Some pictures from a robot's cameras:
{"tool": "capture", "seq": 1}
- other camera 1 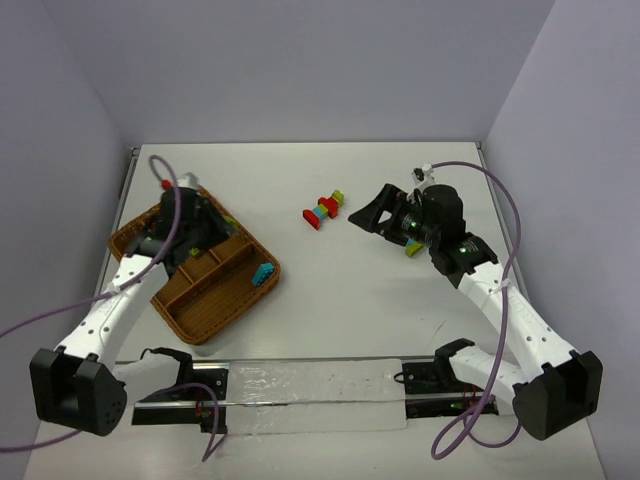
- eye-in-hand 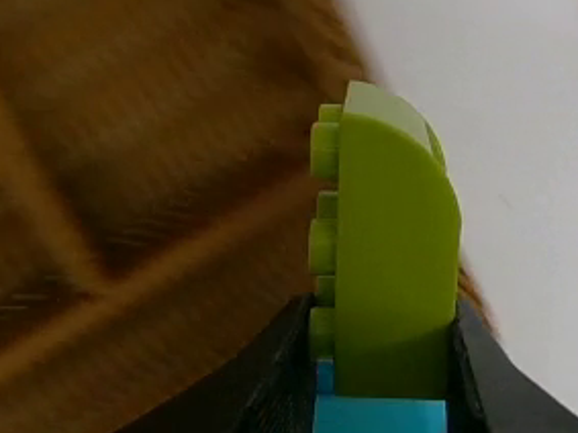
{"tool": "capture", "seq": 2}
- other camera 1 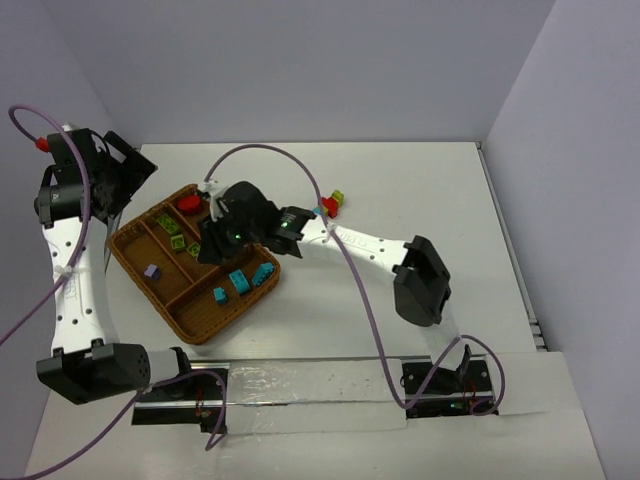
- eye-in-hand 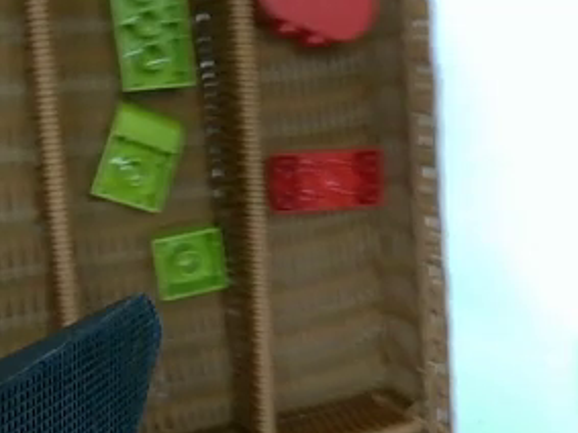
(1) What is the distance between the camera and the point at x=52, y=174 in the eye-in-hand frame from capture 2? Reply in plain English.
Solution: About 357 mm.
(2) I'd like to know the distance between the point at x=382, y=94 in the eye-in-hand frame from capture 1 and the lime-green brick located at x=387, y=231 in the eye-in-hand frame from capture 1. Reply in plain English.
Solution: roughly 30 mm
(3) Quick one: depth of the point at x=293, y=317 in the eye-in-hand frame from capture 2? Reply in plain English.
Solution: Depth: 457 mm.
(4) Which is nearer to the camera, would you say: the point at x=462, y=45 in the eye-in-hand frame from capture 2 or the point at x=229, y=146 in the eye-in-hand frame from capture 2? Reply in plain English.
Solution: The point at x=229, y=146 in the eye-in-hand frame from capture 2 is closer to the camera.
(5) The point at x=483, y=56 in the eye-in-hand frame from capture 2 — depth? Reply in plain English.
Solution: Somewhere near 495 mm.
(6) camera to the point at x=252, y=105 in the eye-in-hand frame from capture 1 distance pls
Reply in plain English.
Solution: Roughly 296 mm.
